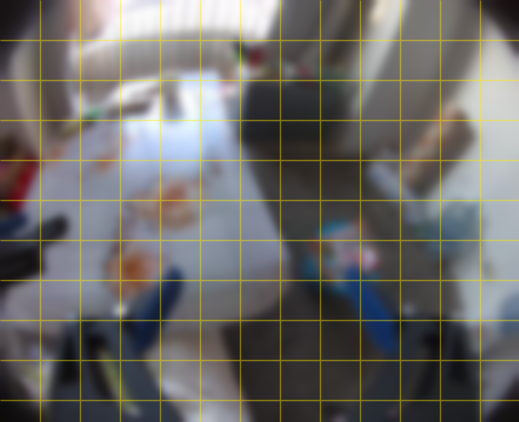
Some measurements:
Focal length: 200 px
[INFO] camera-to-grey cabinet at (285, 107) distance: 996 millimeters
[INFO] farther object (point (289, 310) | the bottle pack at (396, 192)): The bottle pack at (396, 192)
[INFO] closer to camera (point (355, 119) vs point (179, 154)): Point (179, 154)
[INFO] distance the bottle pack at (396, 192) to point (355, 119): 522 millimeters
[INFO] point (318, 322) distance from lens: 655 millimeters
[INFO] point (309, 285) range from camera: 702 millimeters
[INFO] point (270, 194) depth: 948 millimeters
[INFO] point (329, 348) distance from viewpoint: 596 millimeters
